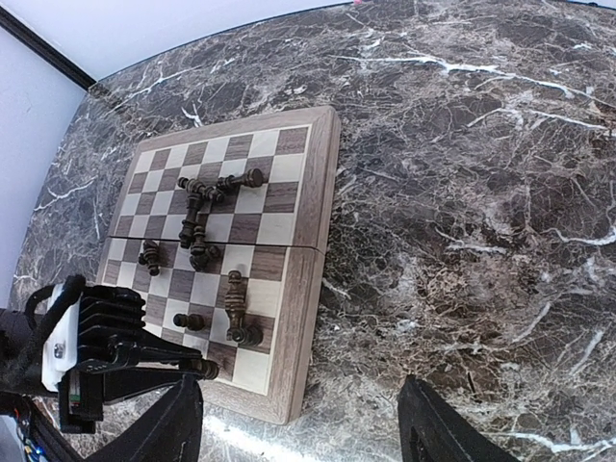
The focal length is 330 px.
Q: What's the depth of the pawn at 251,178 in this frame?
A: about 28.9 cm
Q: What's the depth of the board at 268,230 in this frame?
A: about 28.1 cm
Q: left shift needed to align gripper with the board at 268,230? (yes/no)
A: yes
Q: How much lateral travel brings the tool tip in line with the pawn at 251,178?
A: 4.3 cm left
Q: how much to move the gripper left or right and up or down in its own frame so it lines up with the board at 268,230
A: 2.7 cm left, 3.3 cm down
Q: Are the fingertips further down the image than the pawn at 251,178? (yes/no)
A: yes
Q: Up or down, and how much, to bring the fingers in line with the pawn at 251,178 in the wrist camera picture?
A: 0.5 cm up
